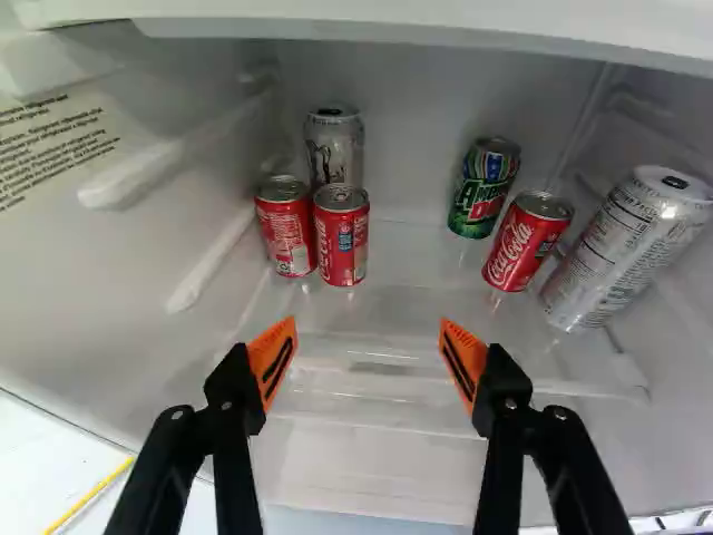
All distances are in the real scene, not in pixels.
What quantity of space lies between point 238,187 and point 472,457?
1.811ft

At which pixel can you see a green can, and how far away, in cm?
[484, 192], 32.8 cm

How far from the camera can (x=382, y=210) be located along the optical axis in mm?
418

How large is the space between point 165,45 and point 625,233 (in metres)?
0.342

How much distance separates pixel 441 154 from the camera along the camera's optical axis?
359 mm

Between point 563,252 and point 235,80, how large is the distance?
1.166 ft

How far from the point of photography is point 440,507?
1.442 feet

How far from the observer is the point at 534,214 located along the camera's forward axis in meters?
0.249

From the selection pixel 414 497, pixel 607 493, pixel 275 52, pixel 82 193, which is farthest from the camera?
pixel 414 497

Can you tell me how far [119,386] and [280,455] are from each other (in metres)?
0.396

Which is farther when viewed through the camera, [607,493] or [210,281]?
[210,281]

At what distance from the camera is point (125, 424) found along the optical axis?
159 millimetres

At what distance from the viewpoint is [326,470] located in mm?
459

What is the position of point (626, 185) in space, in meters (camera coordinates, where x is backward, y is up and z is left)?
(-0.197, 0.071, -0.198)

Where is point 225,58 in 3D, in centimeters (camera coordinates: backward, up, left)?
(-21.4, 18.2, 11.6)

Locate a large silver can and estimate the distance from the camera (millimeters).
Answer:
(625, 251), 203 millimeters

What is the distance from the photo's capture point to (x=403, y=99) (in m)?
0.323

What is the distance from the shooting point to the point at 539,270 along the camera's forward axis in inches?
11.87

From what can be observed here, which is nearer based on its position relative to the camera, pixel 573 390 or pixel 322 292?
pixel 573 390
